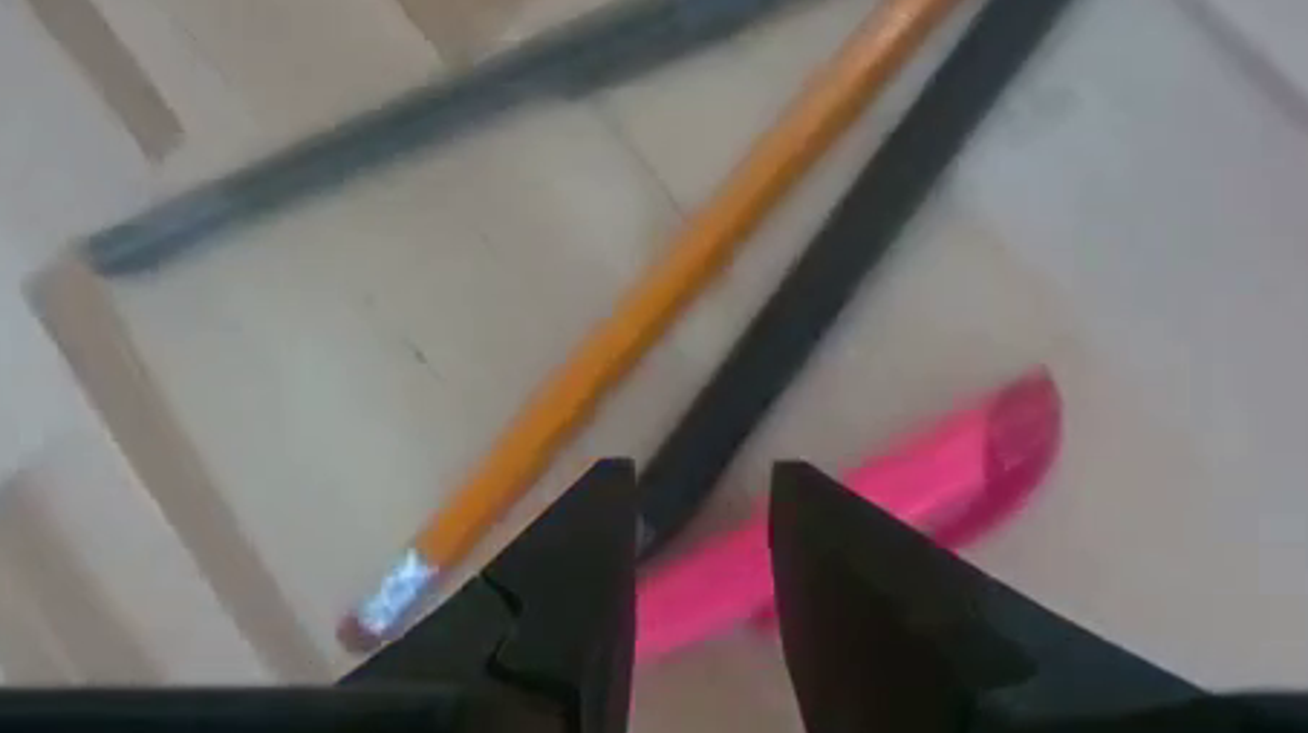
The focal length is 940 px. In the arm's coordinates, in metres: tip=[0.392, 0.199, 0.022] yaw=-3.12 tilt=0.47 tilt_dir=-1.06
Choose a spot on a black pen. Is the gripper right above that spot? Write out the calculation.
Black pen: pixel (896, 189)
Going straight down, the gripper lands at: (727, 473)
Offset right in the image: about 0.024 m
Offset up in the image: about 0.041 m
Image right, in the arm's axes = (cos(yaw), sin(yaw)) = (cos(-3.12), sin(-3.12)) = (-1.000, -0.022)
Image up, in the arm's axes = (-sin(yaw), cos(yaw)) = (0.022, -1.000)
Move = offset right * image right + offset up * image up = 0.024 * (-1.000, -0.022) + 0.041 * (0.022, -1.000) = (-0.023, -0.042) m
New position = tip + move = (0.392, 0.199) + (-0.023, -0.042) = (0.369, 0.157) m
Length of the move = sqrt((-0.023)^2 + (-0.042)^2) = 0.048 m
Lined up (within 0.02 m)? 0.048 >= 0.02, so no
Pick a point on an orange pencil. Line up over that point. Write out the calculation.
Orange pencil: pixel (763, 180)
Going straight down, the gripper lands at: (727, 473)
Offset right in the image: about 0.005 m
Offset up in the image: about 0.044 m
Image right, in the arm's axes = (cos(yaw), sin(yaw)) = (cos(-3.12), sin(-3.12)) = (-1.000, -0.022)
Image up, in the arm's axes = (-sin(yaw), cos(yaw)) = (0.022, -1.000)
Move = offset right * image right + offset up * image up = 0.005 * (-1.000, -0.022) + 0.044 * (0.022, -1.000) = (-0.004, -0.044) m
New position = tip + move = (0.392, 0.199) + (-0.004, -0.044) = (0.388, 0.155) m
Length of the move = sqrt((-0.004)^2 + (-0.044)^2) = 0.044 m
Lined up before moving (within 0.02 m)? 0.044 >= 0.02, so no
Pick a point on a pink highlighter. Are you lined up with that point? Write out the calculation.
Pink highlighter: pixel (925, 477)
Going straight down, the gripper lands at: (727, 473)
Offset right in the image: about 0.027 m
Offset up in the image: about 0.000 m
Image right, in the arm's axes = (cos(yaw), sin(yaw)) = (cos(-3.12), sin(-3.12)) = (-1.000, -0.022)
Image up, in the arm's axes = (-sin(yaw), cos(yaw)) = (0.022, -1.000)
Move = offset right * image right + offset up * image up = 0.027 * (-1.000, -0.022) + 0.000 * (0.022, -1.000) = (-0.027, -0.001) m
New position = tip + move = (0.392, 0.199) + (-0.027, -0.001) = (0.365, 0.198) m
Length of the move = sqrt((-0.027)^2 + (-0.001)^2) = 0.027 m
Lined up (within 0.02 m)? 0.027 >= 0.02, so no
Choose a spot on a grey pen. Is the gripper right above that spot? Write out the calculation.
Grey pen: pixel (529, 64)
Going straight down, the gripper lands at: (727, 473)
Offset right in the image: about -0.032 m
Offset up in the image: about 0.065 m
Image right, in the arm's axes = (cos(yaw), sin(yaw)) = (cos(-3.12), sin(-3.12)) = (-1.000, -0.022)
Image up, in the arm's axes = (-sin(yaw), cos(yaw)) = (0.022, -1.000)
Move = offset right * image right + offset up * image up = -0.032 * (-1.000, -0.022) + 0.065 * (0.022, -1.000) = (0.033, -0.064) m
New position = tip + move = (0.392, 0.199) + (0.033, -0.064) = (0.425, 0.135) m
Length of the move = sqrt(0.033^2 + (-0.064)^2) = 0.072 m
Lined up (within 0.02 m)? 0.072 >= 0.02, so no
